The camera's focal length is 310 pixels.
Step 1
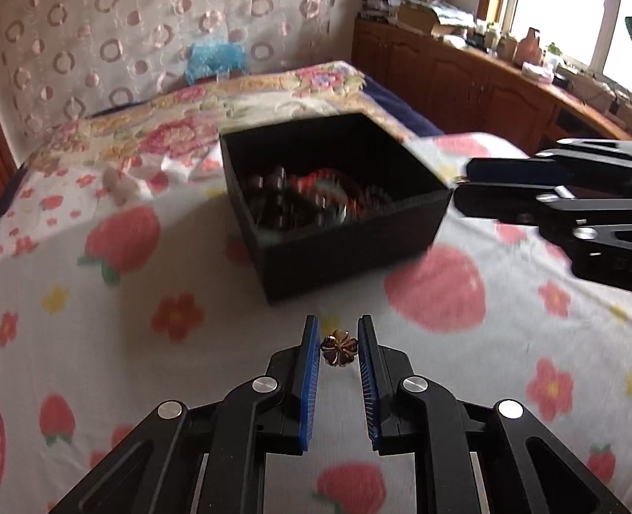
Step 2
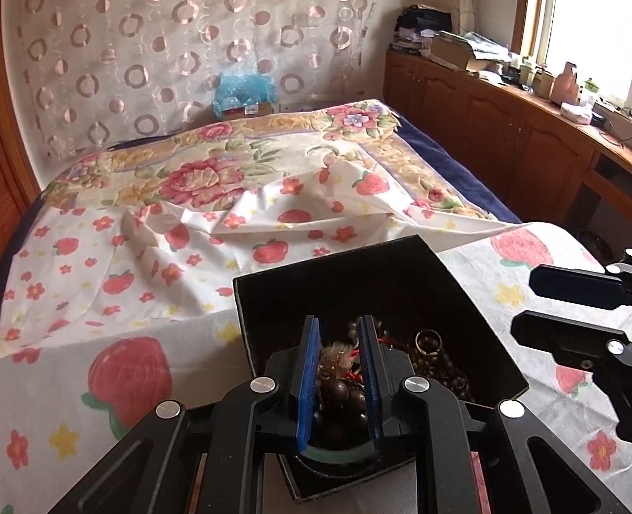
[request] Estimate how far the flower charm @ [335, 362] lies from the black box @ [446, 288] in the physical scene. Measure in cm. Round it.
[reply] 8 cm or so.
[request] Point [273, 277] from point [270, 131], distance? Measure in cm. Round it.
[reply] 105 cm or so.
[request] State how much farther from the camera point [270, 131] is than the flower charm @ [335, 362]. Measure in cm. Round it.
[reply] About 94 cm further away.
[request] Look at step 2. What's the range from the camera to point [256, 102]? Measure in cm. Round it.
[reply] Roughly 162 cm from the viewpoint.
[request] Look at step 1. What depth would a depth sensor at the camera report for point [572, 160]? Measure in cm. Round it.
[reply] Estimated at 12 cm.
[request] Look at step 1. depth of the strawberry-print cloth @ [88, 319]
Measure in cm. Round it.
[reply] The camera is 17 cm from the strawberry-print cloth @ [88, 319].
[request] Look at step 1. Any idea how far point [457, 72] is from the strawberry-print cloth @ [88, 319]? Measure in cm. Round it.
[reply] It comes to 165 cm.
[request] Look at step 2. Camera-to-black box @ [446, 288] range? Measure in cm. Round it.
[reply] About 18 cm from the camera.
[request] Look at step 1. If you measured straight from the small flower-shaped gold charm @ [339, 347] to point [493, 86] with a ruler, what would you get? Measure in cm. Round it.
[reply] Best guess: 147 cm.
